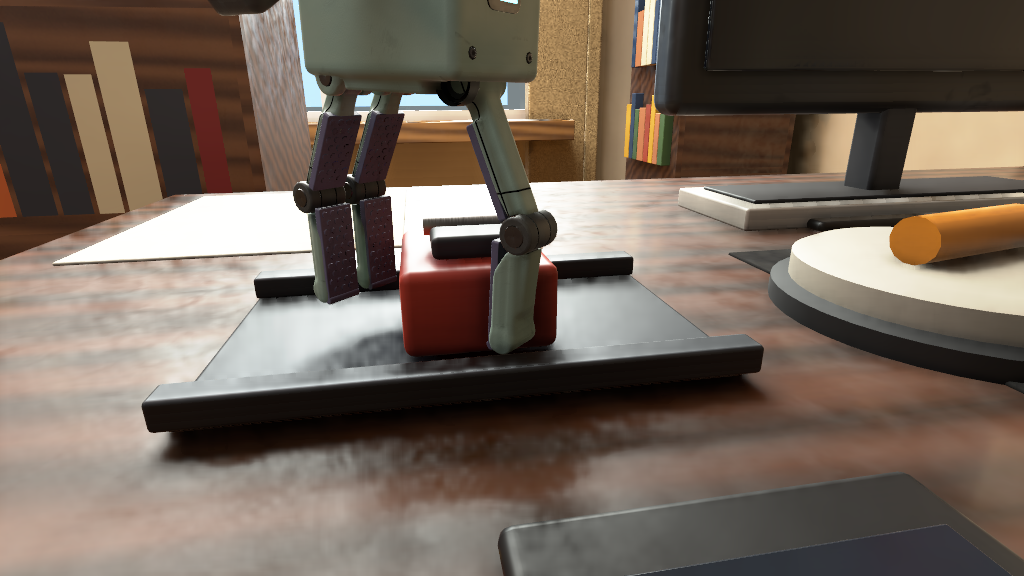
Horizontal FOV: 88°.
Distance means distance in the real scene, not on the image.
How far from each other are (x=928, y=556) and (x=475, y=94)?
0.617 feet

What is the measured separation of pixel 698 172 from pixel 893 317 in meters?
1.483

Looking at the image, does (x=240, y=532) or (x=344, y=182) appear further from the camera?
(x=344, y=182)

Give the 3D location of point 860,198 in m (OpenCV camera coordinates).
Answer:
(0.354, -0.091, 0.542)

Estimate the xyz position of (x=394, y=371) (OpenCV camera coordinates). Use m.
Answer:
(-0.045, 0.032, 0.205)

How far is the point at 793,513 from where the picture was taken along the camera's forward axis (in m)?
0.148

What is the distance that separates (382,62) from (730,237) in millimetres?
387

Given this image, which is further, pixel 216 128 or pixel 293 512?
pixel 216 128

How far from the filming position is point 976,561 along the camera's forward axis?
0.424 feet

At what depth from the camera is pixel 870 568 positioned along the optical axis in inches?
5.03

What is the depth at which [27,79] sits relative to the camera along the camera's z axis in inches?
31.15

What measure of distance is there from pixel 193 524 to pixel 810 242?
0.345m

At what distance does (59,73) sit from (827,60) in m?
1.023

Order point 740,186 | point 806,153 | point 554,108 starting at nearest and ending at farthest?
point 740,186, point 806,153, point 554,108

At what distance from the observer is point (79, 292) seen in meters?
0.358

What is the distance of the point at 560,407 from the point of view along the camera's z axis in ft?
0.712

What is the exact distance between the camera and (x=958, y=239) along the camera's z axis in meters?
0.274

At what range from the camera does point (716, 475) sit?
0.580 ft

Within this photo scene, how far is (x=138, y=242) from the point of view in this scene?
47.7 centimetres

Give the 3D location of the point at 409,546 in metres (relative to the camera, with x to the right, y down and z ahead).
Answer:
(-0.029, 0.072, 0.149)

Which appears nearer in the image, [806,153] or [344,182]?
[344,182]

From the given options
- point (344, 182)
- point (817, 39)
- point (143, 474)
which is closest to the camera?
point (143, 474)

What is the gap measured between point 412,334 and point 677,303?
0.574 ft
